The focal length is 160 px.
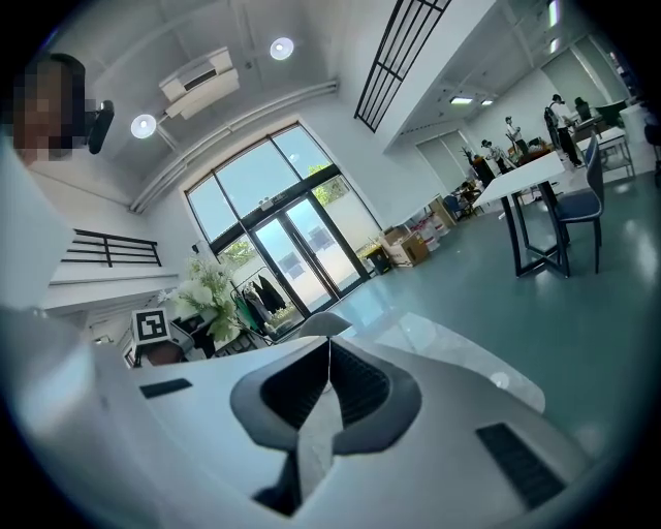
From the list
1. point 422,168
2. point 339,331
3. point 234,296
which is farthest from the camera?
point 422,168

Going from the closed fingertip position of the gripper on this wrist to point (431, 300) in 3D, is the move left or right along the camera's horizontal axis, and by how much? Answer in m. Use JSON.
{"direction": "right", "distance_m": 1.120}

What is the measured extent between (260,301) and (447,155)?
6.941m

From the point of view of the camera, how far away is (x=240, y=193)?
3.283m

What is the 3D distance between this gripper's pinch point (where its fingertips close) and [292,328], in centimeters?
363.9

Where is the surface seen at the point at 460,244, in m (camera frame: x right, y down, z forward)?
(2.162, -0.265, 2.165)

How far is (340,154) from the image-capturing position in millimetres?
3339

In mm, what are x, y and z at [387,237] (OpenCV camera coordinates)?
(1139, -464, 3001)

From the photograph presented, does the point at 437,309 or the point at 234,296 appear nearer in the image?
the point at 437,309

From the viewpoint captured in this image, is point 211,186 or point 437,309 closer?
point 437,309

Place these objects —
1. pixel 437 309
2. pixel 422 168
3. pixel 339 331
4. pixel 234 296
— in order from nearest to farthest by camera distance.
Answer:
pixel 339 331, pixel 437 309, pixel 234 296, pixel 422 168

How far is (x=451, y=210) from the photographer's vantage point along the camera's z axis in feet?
11.190

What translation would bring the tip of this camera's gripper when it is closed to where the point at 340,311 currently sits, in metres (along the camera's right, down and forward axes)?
(0.181, 0.910, 2.726)

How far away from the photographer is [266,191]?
11.071 ft

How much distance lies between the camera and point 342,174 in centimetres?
359.1

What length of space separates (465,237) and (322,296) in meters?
3.097

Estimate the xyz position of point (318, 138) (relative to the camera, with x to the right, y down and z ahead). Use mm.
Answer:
(-310, -3037, 3317)

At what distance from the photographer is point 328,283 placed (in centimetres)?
347.1

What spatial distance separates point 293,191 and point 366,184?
1696 millimetres

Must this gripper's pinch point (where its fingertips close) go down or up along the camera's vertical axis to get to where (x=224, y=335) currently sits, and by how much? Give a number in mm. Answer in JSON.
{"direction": "down", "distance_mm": 121}

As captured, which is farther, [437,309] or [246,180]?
[246,180]

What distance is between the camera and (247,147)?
3.263 m

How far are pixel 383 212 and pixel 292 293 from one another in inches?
109.62

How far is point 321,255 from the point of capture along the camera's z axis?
3.482 m

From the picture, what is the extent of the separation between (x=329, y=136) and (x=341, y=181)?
1218mm

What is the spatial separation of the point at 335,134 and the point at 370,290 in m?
3.859

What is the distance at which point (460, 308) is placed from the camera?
45.10 inches
